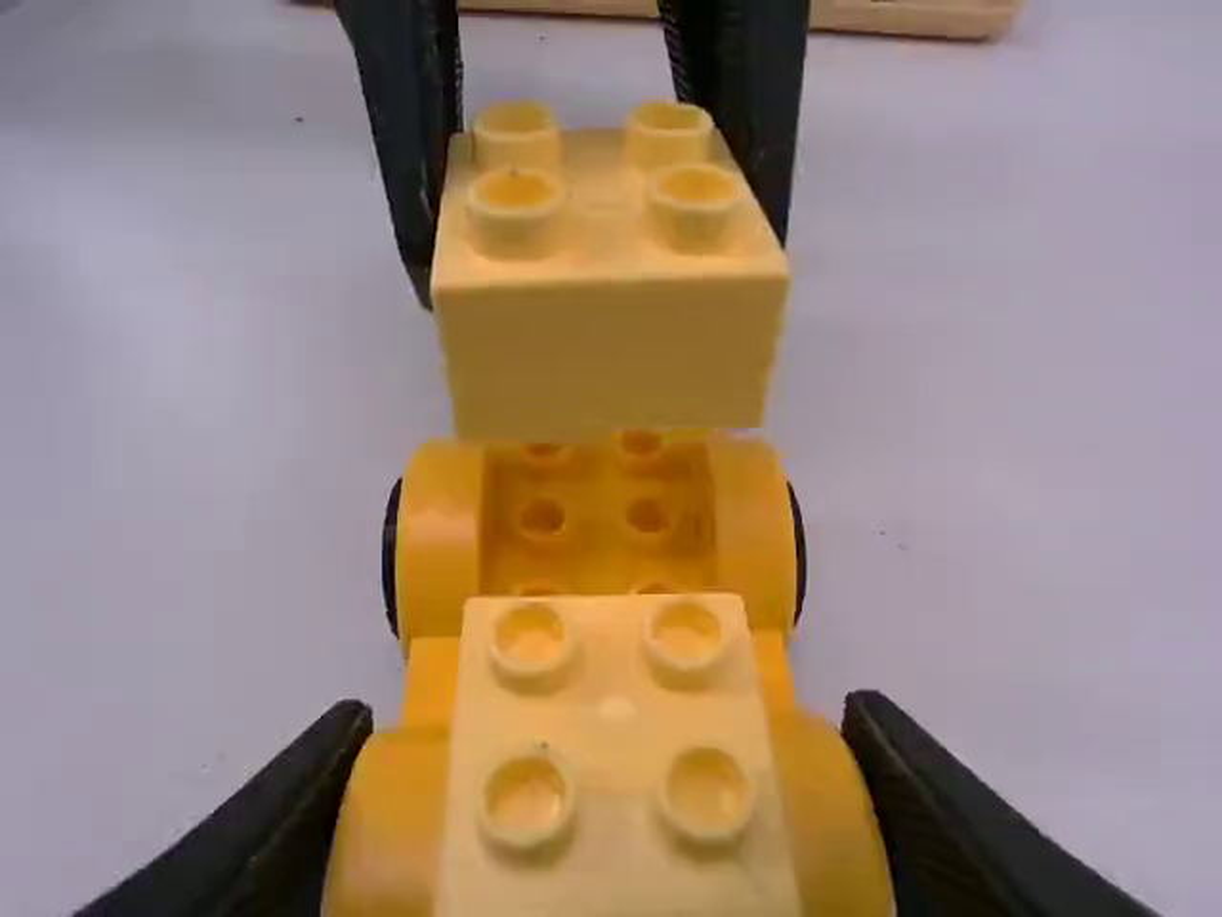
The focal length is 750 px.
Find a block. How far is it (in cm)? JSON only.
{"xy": [613, 788], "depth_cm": 7.2}
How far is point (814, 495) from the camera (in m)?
0.154
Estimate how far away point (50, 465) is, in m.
0.149
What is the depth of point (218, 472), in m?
0.150
